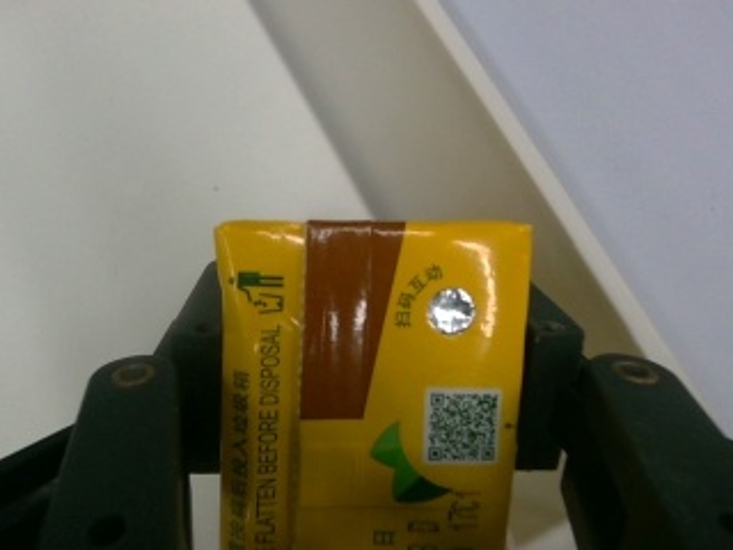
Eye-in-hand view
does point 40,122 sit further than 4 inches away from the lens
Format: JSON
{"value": true}
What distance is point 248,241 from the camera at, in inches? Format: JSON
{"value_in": 2.8}
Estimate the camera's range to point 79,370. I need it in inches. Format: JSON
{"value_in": 6.6}
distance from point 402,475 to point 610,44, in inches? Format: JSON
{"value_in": 8.1}
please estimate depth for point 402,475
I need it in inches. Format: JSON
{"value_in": 2.9}
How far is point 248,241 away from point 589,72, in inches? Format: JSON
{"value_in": 7.5}
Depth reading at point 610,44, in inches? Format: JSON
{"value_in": 8.3}
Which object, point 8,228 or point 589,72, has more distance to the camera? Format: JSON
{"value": "point 589,72"}
